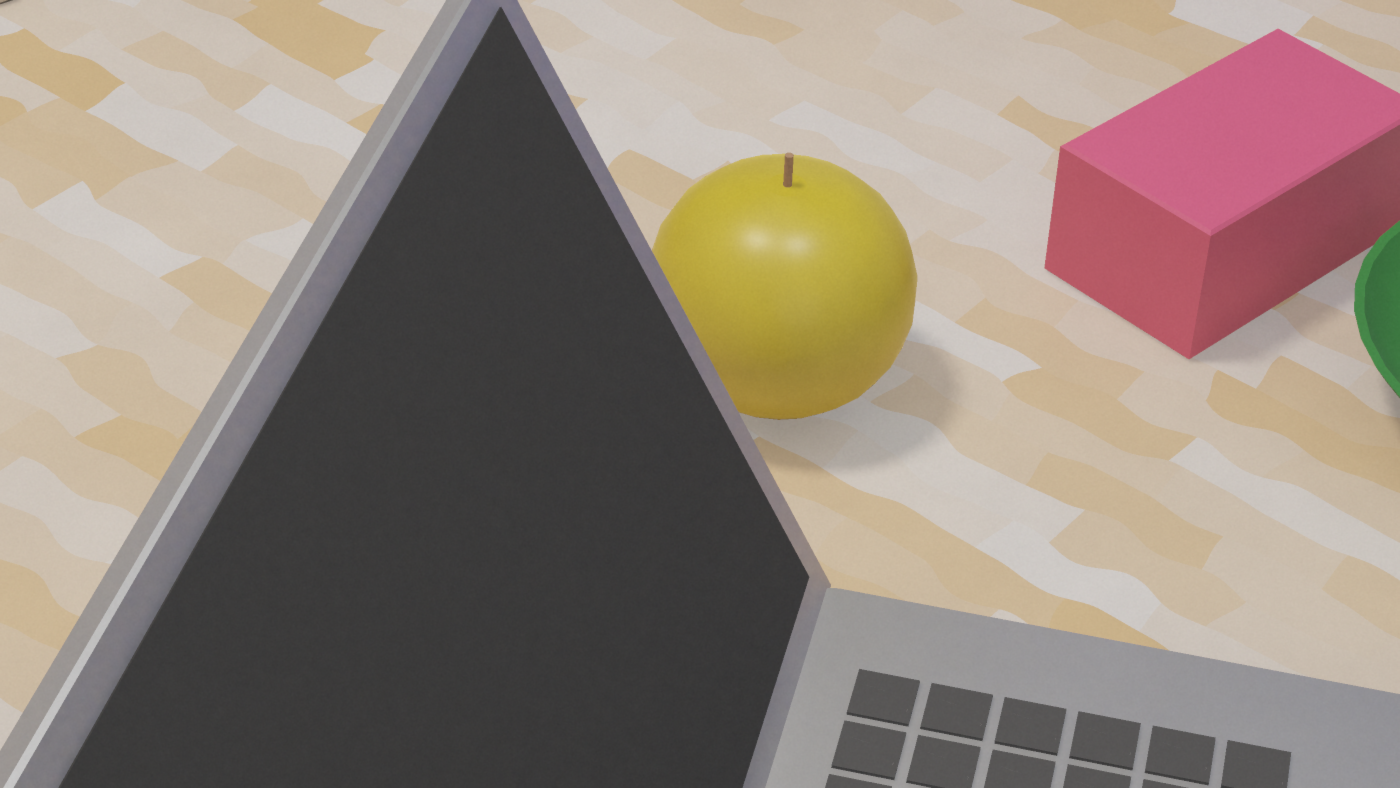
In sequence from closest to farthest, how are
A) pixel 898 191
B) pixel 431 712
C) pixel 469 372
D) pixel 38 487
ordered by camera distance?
pixel 431 712
pixel 469 372
pixel 38 487
pixel 898 191

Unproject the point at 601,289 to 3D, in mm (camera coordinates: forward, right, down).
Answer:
(691, -23, -25)

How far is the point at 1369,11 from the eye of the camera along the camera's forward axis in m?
1.026

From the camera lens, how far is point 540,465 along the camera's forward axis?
64.8 cm

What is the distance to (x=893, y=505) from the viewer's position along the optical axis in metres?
0.817

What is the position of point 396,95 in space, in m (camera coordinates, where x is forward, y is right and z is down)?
(0.634, -0.066, -0.065)

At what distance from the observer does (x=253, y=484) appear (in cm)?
54.9

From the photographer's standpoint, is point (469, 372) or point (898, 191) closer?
point (469, 372)

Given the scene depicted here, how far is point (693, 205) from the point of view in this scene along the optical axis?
2.677 ft

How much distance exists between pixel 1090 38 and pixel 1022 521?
25.5 centimetres

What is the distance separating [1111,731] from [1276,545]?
0.103m

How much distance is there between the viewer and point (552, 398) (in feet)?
2.162

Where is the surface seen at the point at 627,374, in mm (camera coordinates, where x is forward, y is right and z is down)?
(694, -17, -5)

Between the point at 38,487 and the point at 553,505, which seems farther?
the point at 38,487

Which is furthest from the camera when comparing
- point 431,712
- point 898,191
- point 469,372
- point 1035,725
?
point 898,191

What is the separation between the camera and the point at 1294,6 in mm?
1027

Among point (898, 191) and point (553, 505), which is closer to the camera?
point (553, 505)

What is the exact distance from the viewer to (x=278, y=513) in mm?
555

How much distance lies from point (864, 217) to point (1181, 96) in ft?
0.456

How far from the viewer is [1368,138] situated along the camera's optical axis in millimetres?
879

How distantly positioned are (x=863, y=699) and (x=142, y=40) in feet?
1.294

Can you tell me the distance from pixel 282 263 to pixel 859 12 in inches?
9.44

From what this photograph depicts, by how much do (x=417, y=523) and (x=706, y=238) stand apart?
0.745 feet
